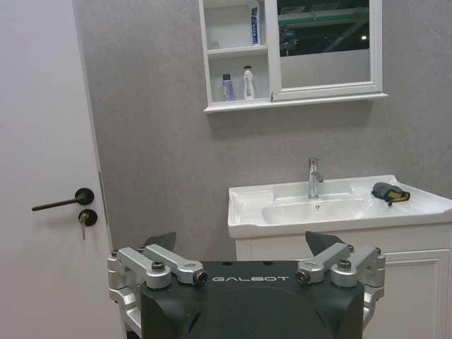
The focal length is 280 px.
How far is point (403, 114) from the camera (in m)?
1.304
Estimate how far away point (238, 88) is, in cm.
130.3
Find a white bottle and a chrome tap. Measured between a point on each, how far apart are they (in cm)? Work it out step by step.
White bottle: pixel (248, 91), depth ≈ 122.9 cm
Chrome tap: pixel (314, 179), depth ≈ 127.7 cm
Offset in the image plane ≈ 49.8 cm
Depth offset = 127.7 - 122.9 = 4.8 cm
Total distance = √(offset in the image plane² + depth offset²) = √(49.8² + 4.8²) = 50.0 cm
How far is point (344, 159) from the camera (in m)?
1.343
